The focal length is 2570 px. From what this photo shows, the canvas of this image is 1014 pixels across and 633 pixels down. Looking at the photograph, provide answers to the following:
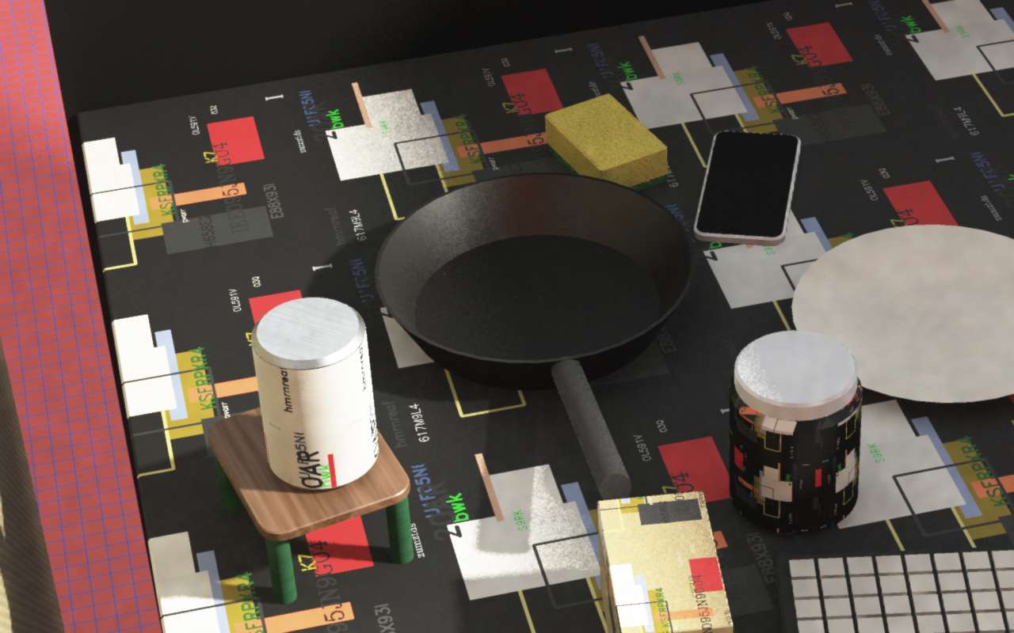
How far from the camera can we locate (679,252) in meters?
1.938

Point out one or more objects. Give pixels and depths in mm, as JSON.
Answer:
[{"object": "plate", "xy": [918, 310], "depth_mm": 1916}, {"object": "jar", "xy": [794, 432], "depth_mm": 1671}]

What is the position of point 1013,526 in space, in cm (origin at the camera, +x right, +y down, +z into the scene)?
(34.1, 14.2, 172.9)

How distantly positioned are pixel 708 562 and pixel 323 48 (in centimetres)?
78.5

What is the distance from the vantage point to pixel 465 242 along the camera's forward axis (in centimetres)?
200.4

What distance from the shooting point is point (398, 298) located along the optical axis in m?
1.928

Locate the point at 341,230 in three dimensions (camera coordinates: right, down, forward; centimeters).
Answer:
(-13.2, -6.8, 204.3)

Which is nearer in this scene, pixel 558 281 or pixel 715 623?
pixel 715 623

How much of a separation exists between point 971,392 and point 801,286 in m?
0.170

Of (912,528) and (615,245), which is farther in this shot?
(615,245)

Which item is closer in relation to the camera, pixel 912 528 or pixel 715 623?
pixel 715 623

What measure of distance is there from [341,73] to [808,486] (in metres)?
0.709

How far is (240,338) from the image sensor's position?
1939 millimetres

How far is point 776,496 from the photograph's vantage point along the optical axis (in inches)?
67.27

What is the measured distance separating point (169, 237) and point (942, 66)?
673 mm

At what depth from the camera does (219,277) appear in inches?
78.81

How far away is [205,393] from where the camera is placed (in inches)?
74.32

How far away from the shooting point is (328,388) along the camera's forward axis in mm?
1638
